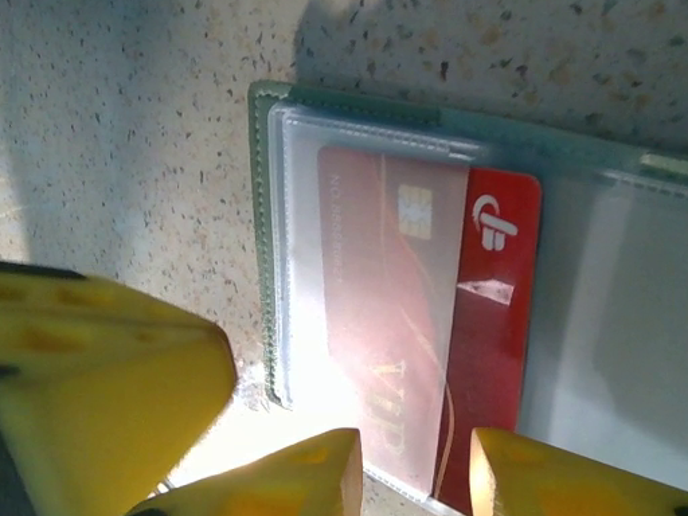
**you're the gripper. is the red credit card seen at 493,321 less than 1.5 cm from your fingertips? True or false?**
false

